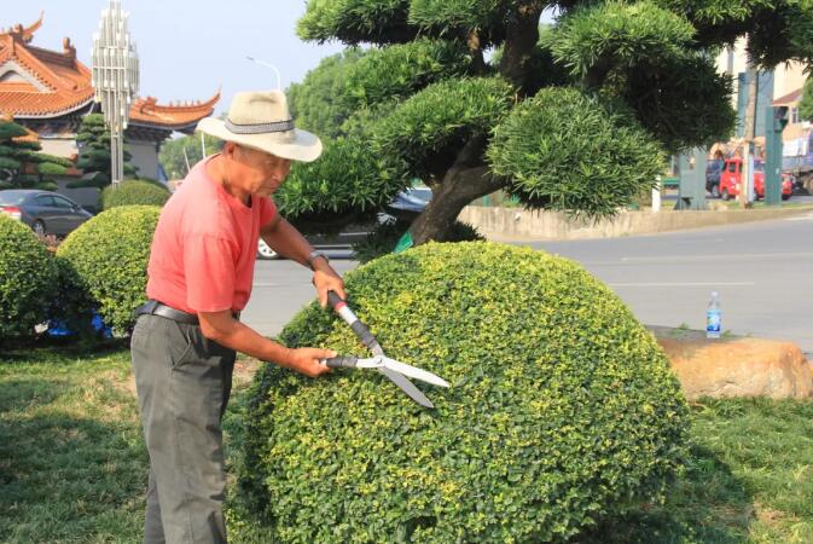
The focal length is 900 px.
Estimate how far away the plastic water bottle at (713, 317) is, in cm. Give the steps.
Edges: (714, 291), (713, 338)
Real span ≈ 34.8 cm
Span in the image = √((714 - 713)² + (338 - 291)²) = 47 px
Distance from the camera = focal length × real span / span in the image = 900 × 34.8 / 47 = 666.4 cm
